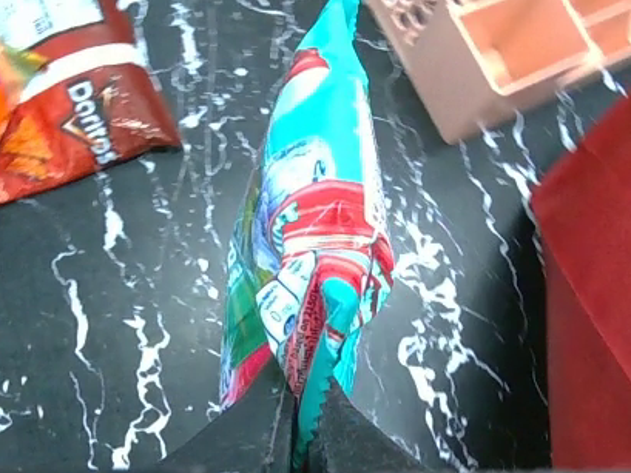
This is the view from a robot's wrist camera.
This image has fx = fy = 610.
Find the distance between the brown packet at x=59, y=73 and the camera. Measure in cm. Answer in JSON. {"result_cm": 42.4}
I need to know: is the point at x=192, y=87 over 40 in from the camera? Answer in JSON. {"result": false}
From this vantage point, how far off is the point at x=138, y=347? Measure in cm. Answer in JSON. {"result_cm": 41.0}
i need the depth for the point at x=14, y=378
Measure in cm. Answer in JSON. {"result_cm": 39.2}
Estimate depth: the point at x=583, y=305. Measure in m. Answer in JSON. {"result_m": 0.361}
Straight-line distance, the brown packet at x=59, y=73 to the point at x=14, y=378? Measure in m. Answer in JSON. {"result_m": 0.211}
